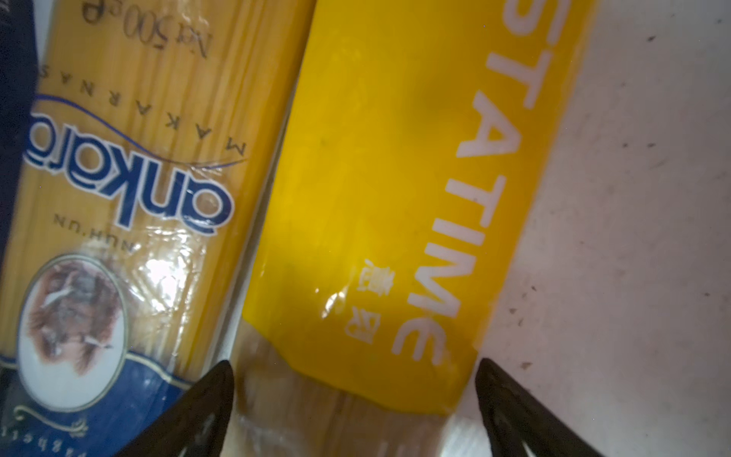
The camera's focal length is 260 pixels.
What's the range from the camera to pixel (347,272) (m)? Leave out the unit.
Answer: 0.076
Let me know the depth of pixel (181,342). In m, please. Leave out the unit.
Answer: 0.094
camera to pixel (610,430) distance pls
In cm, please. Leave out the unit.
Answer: 9.5
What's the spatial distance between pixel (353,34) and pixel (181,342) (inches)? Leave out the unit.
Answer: 4.4
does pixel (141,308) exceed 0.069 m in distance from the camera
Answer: Yes.
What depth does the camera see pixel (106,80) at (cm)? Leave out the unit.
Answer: 8.3
